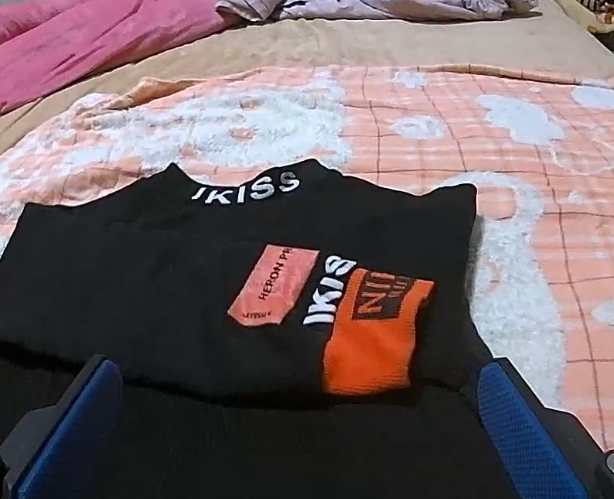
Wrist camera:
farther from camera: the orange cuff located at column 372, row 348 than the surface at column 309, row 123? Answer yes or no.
No.
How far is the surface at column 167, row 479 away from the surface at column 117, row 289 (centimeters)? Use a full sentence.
Going straight from the surface at column 167, row 479 to the surface at column 117, row 289 covers 14.5 centimeters.
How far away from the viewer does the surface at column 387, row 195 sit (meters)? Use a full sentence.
The camera sees the surface at column 387, row 195 at a depth of 0.379 meters.
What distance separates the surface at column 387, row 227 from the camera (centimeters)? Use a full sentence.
Seen from the camera, the surface at column 387, row 227 lies at a depth of 34.5 centimeters.
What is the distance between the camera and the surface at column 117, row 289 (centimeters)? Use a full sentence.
Measured from the camera, the surface at column 117, row 289 is 31.1 centimeters away.
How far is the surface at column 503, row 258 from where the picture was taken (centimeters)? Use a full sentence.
From the lens, the surface at column 503, row 258 is about 32.1 centimeters away.
